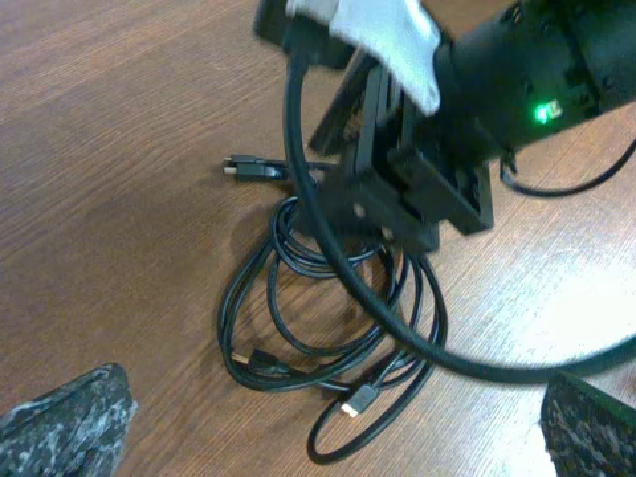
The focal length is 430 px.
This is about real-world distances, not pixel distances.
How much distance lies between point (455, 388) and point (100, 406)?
0.942 ft

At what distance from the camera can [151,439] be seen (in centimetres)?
27.4

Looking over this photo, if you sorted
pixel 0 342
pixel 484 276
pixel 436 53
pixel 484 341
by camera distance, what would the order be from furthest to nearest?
pixel 484 276
pixel 484 341
pixel 0 342
pixel 436 53

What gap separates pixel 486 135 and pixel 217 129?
0.858 feet

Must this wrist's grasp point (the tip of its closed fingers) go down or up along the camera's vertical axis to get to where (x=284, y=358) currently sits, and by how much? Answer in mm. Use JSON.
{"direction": "down", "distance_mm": 51}

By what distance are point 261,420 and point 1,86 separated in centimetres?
33.4

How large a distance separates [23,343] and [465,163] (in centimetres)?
29.0

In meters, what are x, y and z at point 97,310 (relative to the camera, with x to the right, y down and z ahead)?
(-0.149, 0.049, 0.301)

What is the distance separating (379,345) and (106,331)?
0.190m

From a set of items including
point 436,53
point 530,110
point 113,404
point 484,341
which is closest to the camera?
point 113,404

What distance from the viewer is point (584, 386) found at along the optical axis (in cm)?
8.1

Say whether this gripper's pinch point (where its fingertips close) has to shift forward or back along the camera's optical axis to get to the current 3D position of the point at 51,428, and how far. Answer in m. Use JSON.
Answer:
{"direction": "back", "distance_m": 0.025}

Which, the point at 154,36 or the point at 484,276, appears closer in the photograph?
the point at 484,276

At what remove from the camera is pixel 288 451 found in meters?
0.283

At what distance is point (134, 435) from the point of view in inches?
10.76

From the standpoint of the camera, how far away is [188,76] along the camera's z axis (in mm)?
397

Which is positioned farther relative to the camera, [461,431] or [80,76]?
[80,76]

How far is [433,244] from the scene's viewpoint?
20.9 cm

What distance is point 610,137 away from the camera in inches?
18.35

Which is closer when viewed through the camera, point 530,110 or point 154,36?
point 530,110

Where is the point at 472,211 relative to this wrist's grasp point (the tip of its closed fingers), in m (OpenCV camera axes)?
(0.063, -0.046, 0.091)

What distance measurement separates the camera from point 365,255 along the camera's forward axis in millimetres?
342

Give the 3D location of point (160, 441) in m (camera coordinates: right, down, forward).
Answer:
(-0.098, 0.127, 0.274)

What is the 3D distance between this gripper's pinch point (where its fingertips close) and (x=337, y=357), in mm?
224

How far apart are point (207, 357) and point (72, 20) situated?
0.331 m

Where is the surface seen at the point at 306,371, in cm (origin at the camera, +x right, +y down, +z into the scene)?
(-0.7, 9.4, 30.4)

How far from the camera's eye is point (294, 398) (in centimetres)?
29.7
